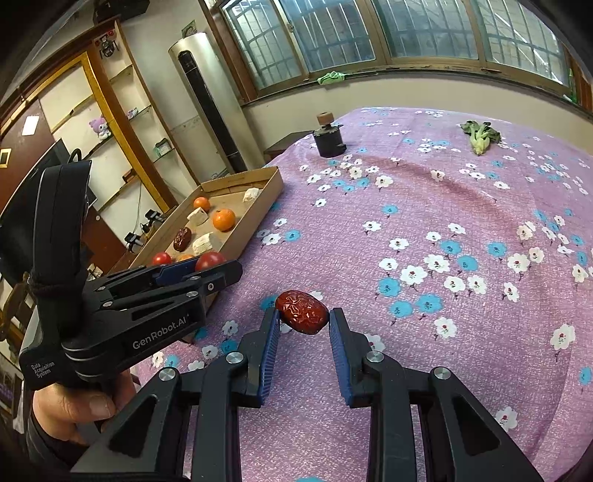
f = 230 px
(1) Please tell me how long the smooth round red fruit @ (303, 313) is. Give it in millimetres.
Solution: 30 mm
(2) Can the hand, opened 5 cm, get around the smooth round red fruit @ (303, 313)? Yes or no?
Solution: yes
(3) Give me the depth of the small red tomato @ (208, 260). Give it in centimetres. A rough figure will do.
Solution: 17 cm
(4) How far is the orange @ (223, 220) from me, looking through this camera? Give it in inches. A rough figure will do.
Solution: 13 in
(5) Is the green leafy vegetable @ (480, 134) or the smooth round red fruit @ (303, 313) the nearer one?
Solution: the smooth round red fruit
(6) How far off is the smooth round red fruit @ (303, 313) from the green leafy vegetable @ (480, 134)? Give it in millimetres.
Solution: 478 mm
